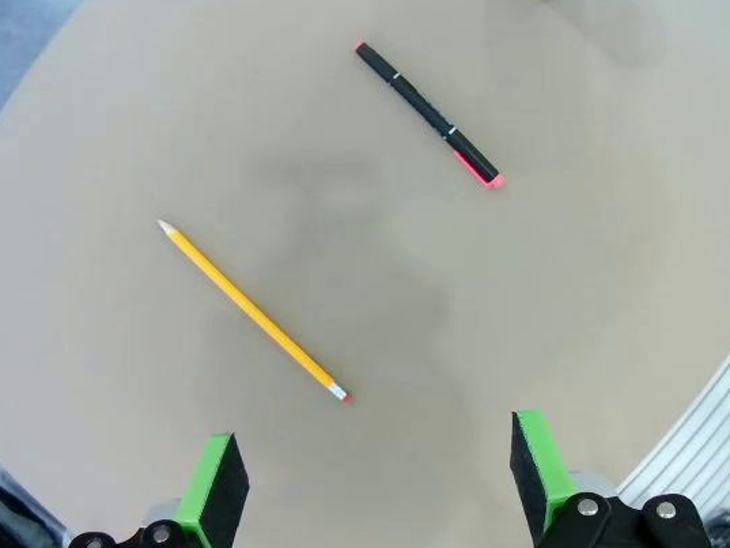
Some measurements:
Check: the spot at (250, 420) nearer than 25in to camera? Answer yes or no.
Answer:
Yes
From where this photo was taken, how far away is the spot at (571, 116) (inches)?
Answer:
13.3in
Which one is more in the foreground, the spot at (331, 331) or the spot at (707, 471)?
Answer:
The spot at (331, 331)
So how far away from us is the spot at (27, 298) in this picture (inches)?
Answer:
13.2in
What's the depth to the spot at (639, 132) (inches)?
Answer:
13.4in
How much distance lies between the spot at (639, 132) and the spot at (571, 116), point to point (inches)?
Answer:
2.5in
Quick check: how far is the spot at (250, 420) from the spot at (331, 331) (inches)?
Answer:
3.6in
